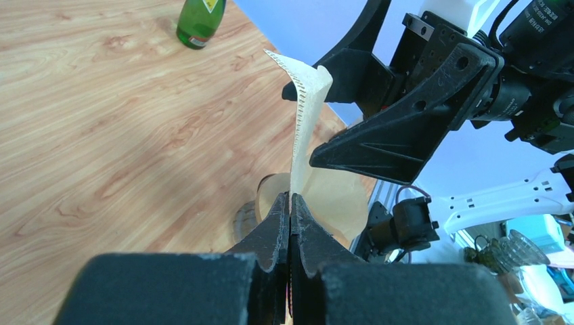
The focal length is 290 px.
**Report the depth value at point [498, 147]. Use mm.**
Roughly 716 millimetres.

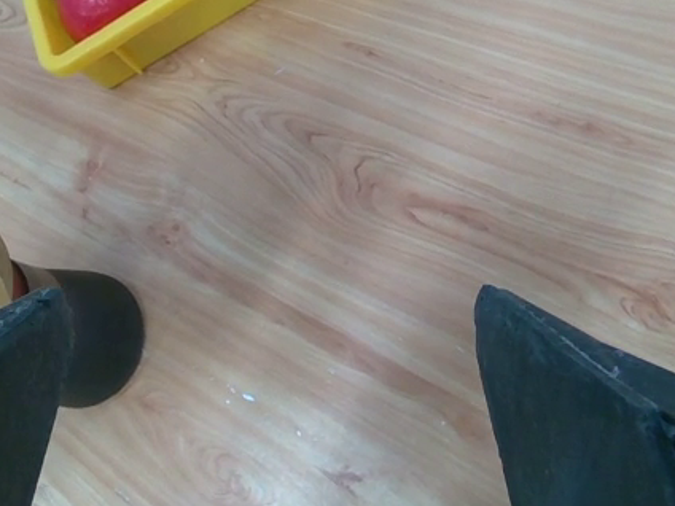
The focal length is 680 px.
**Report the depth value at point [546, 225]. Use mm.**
Roughly 391 millimetres.

